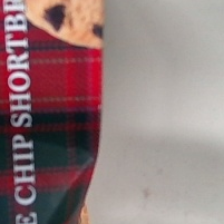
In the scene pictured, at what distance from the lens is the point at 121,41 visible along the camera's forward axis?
0.707ft

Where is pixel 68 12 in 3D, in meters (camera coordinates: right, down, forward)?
(-0.008, -0.019, 0.081)

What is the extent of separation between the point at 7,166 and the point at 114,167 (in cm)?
14.0

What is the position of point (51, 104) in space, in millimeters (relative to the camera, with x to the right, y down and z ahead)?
(-12, -2, 85)

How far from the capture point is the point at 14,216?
3.47 inches

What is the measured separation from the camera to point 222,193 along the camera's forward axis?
9.26 inches

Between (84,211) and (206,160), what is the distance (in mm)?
69

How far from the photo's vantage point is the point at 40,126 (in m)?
0.09

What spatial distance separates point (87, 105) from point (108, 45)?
0.434 ft

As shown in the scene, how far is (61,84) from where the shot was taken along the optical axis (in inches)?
3.32

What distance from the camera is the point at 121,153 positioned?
0.731 ft

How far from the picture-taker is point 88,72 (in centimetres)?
8.5

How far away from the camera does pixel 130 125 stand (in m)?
0.22

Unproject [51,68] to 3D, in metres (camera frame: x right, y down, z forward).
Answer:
(-0.012, -0.008, 0.083)

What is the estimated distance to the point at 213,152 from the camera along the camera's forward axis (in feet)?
0.76
